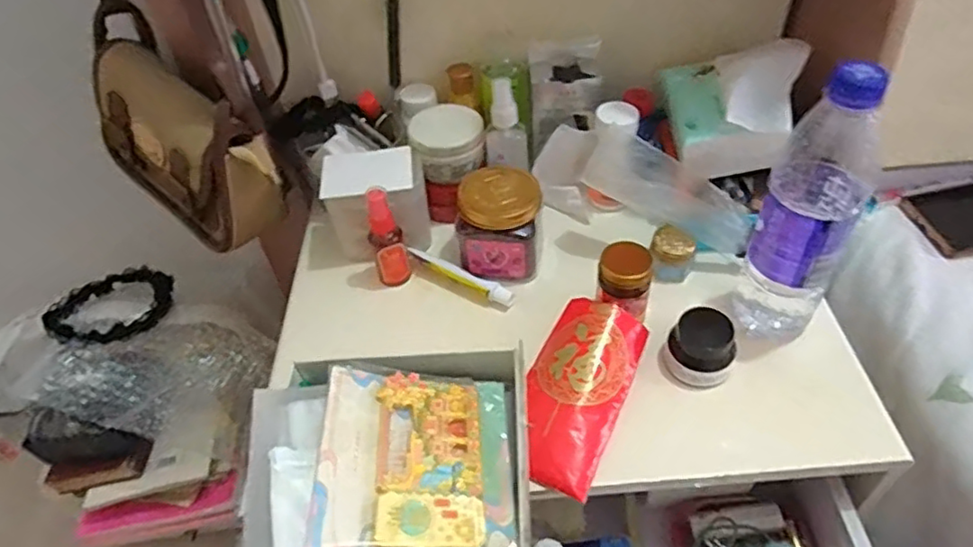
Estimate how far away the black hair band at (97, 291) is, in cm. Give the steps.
Edges: (45, 330), (174, 279)
Physical span ≈ 15.8 cm
Span in the image = √((174 - 45)² + (330 - 279)²) = 139 px
Focal length ≈ 620 px
Depth = focal length × physical span / span in the image = 620 × 15.8 / 139 = 70.5 cm
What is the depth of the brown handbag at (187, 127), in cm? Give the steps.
Edges: (94, 27), (279, 216)
Physical span ≈ 25.0 cm
Span in the image = √((279 - 94)² + (216 - 27)²) = 264 px
Depth = focal length × physical span / span in the image = 620 × 25.0 / 264 = 58.7 cm
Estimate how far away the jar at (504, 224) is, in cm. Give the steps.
Edges: (500, 166), (500, 282)
Physical span ≈ 10.5 cm
Span in the image = 282 - 166 = 116 px
Depth = focal length × physical span / span in the image = 620 × 10.5 / 116 = 56.1 cm
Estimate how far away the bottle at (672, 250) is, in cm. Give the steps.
Edges: (672, 225), (672, 283)
Physical span ≈ 5.2 cm
Span in the image = 283 - 225 = 58 px
Depth = focal length × physical span / span in the image = 620 × 5.2 / 58 = 55.6 cm
